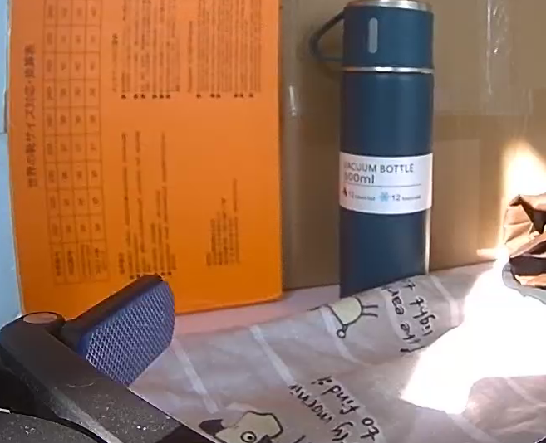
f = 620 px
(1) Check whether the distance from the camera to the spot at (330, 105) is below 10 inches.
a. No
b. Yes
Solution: a. No
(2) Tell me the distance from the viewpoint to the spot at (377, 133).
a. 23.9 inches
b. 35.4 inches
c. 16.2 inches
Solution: c. 16.2 inches
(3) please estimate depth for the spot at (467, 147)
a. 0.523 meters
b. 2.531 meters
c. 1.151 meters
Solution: a. 0.523 meters
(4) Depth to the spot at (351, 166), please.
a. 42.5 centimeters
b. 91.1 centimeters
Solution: a. 42.5 centimeters
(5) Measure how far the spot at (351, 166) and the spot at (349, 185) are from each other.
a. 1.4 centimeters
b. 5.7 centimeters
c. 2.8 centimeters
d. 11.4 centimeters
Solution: a. 1.4 centimeters
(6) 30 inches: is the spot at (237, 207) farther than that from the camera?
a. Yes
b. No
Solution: b. No
